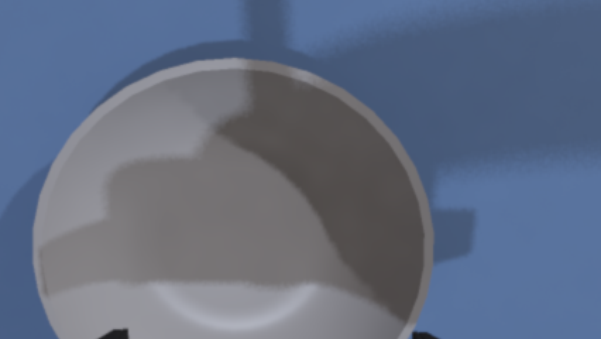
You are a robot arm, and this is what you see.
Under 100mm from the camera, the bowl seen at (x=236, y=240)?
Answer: No.
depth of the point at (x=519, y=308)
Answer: The distance from the camera to the point at (x=519, y=308) is 206mm.
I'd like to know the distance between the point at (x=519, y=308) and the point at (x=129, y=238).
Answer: The estimated distance from the point at (x=129, y=238) to the point at (x=519, y=308) is 154mm.
